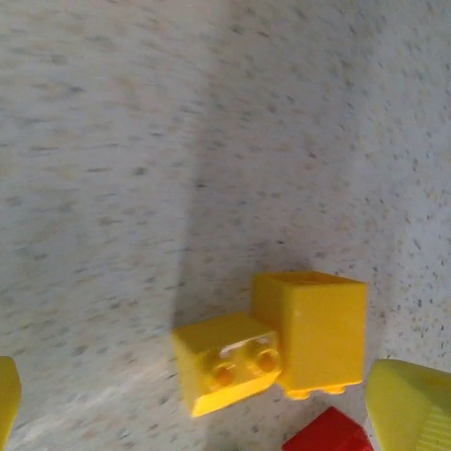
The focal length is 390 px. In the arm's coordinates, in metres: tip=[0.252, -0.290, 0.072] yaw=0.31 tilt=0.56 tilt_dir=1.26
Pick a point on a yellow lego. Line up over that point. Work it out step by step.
Yellow lego: pixel (228, 358)
Where the gripper would land: (140, 321)
Gap right in the image ≈ 0.024 m
Gap up in the image ≈ -0.007 m
Image right, in the arm's axes = (cos(yaw), sin(yaw)) = (cos(0.31), sin(0.31)) = (0.952, 0.305)
Image up, in the arm's axes = (-sin(yaw), cos(yaw)) = (-0.305, 0.952)
Move = gap right × image right + gap up × image up = 0.024 × (0.952, 0.305) + (-0.007) × (-0.305, 0.952) = (0.025, 0.001) m
Target = tip + move = (0.252, -0.290) + (0.025, 0.001) = (0.277, -0.289) m
Distance to move = √(0.025² + 0.001²) = 0.025 m
Lined up to begin with (within 0.02 m)? 0.025 ≥ 0.02, so no
